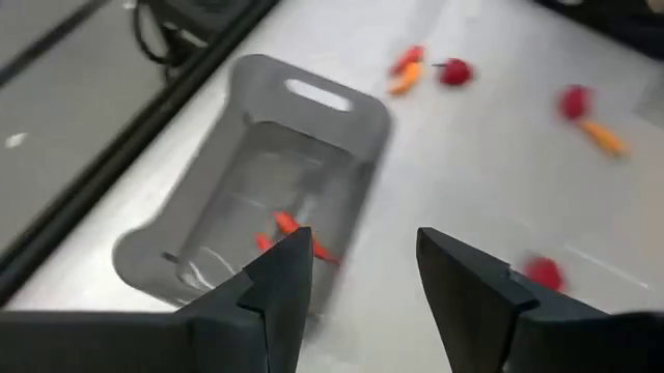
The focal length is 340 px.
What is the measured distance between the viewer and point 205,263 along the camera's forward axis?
0.285 meters

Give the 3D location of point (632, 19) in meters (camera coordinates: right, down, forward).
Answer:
(0.399, -0.229, 0.447)

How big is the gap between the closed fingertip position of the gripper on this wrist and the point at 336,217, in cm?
20.7

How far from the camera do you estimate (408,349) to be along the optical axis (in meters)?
0.281

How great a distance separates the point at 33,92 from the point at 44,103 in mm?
61

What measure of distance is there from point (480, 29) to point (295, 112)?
288 millimetres

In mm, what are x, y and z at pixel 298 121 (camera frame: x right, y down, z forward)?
(-36, -68, 333)

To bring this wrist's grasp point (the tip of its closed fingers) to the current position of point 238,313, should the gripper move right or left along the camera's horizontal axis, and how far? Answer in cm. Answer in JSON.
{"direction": "left", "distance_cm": 2.7}

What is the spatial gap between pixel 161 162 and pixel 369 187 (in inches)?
7.82

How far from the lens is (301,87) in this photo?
11.52 inches

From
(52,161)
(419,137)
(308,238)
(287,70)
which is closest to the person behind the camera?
(308,238)

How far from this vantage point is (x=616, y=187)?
36.6 cm

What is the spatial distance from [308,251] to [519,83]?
1.372 ft

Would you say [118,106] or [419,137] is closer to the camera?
[419,137]

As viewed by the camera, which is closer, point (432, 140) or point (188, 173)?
point (188, 173)

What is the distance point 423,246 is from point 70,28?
1.768 m

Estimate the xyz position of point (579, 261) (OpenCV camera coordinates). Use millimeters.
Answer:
(241, 71, 328)

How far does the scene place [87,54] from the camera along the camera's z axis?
4.263 feet

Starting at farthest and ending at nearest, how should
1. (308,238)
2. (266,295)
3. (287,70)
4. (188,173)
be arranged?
(287,70) > (188,173) > (308,238) > (266,295)

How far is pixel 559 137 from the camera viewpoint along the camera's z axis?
38.3 cm

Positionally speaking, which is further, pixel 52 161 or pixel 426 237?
pixel 52 161

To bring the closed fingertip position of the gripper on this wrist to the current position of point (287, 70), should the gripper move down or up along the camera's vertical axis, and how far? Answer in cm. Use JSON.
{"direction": "up", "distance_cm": 11.9}

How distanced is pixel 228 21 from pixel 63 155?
1.109m

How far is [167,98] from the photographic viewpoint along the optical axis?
32.6 cm

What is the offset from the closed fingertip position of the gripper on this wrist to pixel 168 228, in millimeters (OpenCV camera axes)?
(-138, 11, 147)

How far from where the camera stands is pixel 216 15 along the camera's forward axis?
15.90 inches

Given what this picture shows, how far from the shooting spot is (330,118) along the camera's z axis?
0.312m
